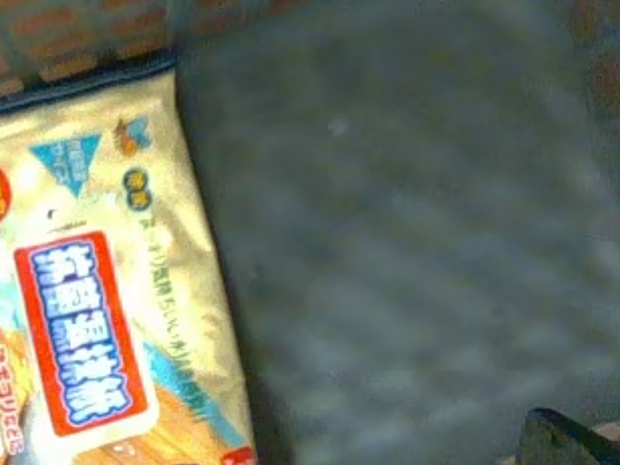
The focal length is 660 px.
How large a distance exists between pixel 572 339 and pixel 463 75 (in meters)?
0.139

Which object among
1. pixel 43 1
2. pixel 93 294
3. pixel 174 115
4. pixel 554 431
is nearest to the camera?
pixel 554 431

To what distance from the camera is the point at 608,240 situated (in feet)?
1.130

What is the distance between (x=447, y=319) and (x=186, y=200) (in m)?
0.140

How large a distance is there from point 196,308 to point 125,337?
0.034 metres

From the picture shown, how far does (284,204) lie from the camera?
0.321 m

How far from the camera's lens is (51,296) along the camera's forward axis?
0.897 feet

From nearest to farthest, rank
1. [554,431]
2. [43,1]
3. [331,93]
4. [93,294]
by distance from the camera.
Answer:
[554,431], [43,1], [93,294], [331,93]

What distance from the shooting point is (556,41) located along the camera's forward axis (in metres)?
0.340

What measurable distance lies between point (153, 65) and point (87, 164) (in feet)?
0.187

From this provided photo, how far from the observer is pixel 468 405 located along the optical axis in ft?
1.094

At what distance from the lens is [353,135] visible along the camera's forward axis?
328 millimetres

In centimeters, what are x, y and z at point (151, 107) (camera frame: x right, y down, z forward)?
(-7.3, -5.8, 29.5)

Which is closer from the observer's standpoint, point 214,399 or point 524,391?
point 214,399

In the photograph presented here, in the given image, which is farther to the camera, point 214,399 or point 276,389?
point 276,389

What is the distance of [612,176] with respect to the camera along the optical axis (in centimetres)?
34.2

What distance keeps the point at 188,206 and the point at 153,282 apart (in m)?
0.039

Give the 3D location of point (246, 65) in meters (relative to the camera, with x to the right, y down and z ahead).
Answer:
(-0.032, -0.082, 0.317)

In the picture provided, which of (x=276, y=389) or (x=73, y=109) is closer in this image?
(x=73, y=109)

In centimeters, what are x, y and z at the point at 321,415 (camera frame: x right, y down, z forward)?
(0.4, 8.8, 32.1)

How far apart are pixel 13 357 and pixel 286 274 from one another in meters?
0.132

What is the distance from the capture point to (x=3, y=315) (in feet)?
0.867

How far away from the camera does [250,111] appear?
319 millimetres
